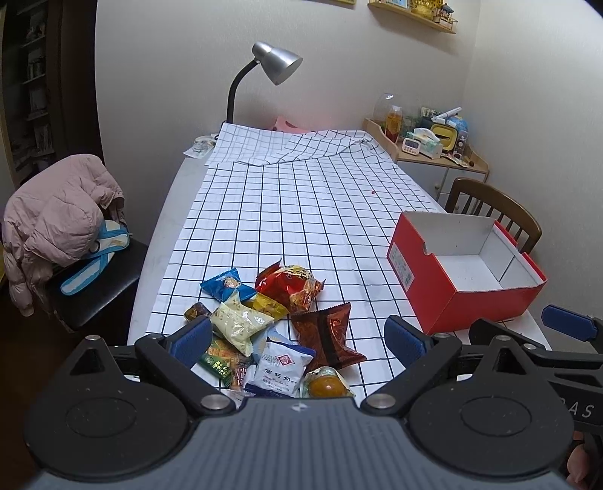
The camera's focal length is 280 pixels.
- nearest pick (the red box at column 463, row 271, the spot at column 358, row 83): The red box at column 463, row 271
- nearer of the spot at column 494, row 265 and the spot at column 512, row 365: The spot at column 512, row 365
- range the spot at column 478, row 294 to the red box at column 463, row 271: 227 mm
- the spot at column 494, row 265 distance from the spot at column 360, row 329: 402 mm
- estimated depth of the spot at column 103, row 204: 910 mm
